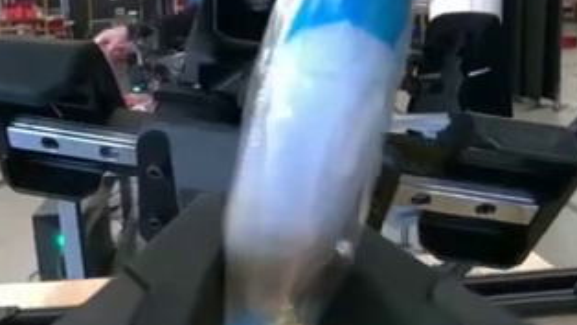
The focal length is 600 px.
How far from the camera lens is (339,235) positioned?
82 mm

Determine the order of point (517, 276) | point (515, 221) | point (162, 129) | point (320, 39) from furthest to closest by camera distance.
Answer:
1. point (517, 276)
2. point (515, 221)
3. point (162, 129)
4. point (320, 39)

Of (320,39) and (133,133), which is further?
(133,133)

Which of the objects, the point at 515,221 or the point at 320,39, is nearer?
the point at 320,39

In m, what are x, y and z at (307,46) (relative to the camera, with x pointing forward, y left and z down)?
(0.074, -0.002, -0.014)

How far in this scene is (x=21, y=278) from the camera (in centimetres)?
276.7

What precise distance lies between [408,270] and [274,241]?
17 mm

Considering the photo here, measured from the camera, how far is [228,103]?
19.3 cm

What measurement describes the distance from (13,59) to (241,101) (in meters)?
0.07

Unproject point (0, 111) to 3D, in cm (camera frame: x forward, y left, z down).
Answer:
(18.1, 9.3, -1.6)

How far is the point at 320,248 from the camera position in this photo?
8.2cm

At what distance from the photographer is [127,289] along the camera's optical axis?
0.07 metres

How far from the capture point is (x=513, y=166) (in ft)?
0.60

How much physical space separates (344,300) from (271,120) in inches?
1.05

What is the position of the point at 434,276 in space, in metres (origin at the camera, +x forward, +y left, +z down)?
(0.077, -0.018, 0.014)

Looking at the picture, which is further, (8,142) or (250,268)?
(8,142)

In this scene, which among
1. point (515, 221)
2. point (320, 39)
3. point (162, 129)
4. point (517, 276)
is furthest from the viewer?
point (517, 276)

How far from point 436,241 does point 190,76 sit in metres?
0.10

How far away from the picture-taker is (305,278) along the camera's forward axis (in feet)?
0.28

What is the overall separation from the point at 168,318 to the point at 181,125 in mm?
116

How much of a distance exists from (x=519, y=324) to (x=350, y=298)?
22 millimetres

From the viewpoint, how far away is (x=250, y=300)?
86 millimetres

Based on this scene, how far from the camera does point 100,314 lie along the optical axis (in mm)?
63
